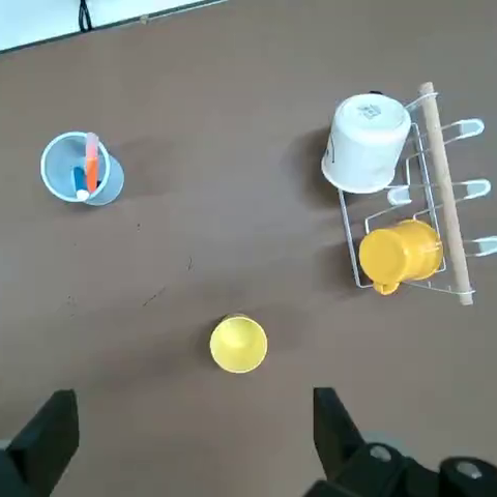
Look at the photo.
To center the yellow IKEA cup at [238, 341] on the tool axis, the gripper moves 3 cm right and 12 cm down.
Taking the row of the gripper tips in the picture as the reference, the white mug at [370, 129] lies above it.
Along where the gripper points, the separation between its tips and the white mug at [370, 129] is 31 cm.
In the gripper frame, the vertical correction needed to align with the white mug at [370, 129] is 15 cm up.
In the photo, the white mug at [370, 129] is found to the right of the gripper.
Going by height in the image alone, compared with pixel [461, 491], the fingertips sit higher.
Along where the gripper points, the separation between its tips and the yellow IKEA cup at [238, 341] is 41 cm.
